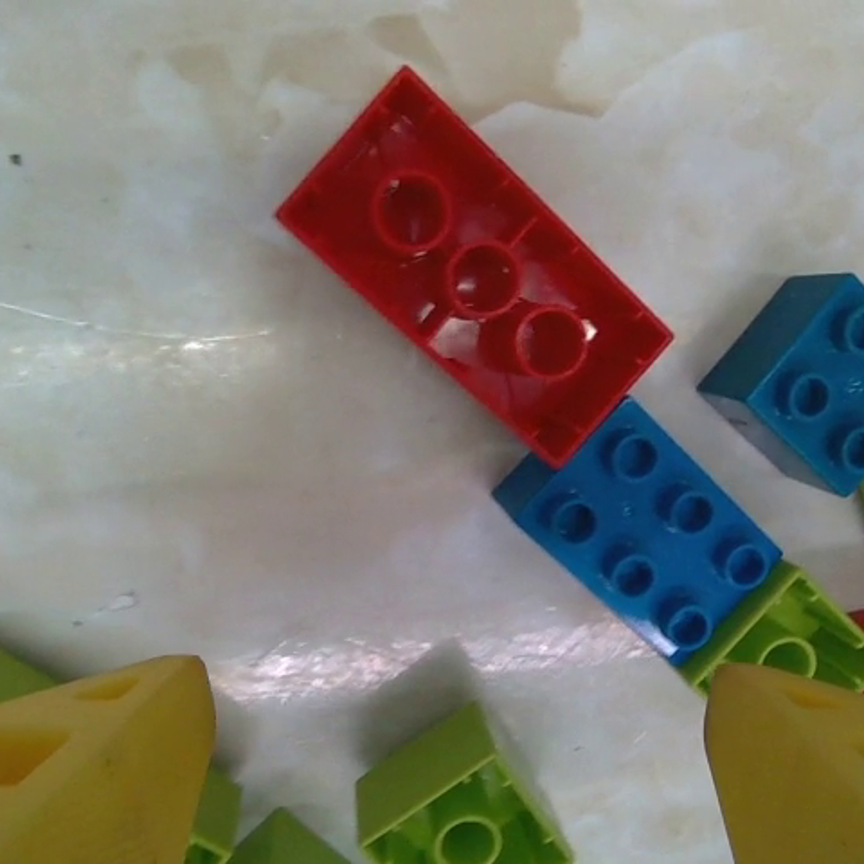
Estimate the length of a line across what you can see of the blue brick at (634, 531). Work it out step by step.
Physical span ≈ 3.0 cm
Edges: (584, 582), (697, 468)
Span in the image = √((697 - 584)² + (582 - 468)²) = 161 px
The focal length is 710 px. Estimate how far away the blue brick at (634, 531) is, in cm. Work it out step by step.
Distance = focal length × physical span / span in the image = 710 × 3.0 / 161 = 13.2 cm
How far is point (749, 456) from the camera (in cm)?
15.6
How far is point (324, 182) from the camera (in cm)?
11.2
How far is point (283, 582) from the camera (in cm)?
14.4
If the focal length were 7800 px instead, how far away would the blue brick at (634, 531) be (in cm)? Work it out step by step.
Distance = focal length × physical span / span in the image = 7800 × 3.0 / 161 = 145.3 cm
